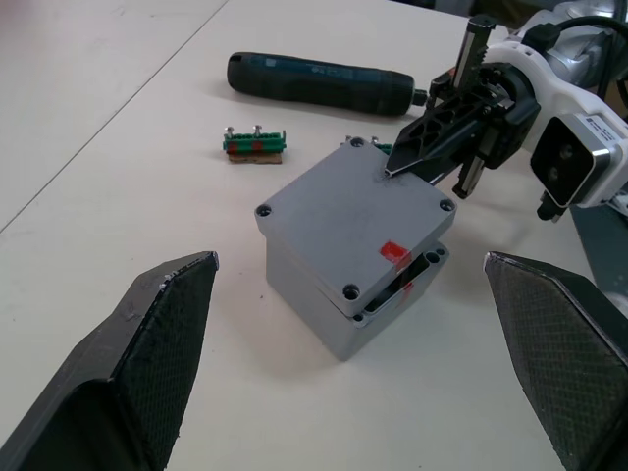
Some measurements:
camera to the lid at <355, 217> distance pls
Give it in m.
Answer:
around 0.185 m
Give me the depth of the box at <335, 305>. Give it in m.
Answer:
around 0.174 m
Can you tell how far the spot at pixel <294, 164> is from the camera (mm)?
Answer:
around 306 mm
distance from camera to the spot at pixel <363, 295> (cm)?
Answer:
around 16.3 cm
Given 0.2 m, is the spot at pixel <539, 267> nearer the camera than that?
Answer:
yes
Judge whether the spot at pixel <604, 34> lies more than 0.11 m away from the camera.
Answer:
yes
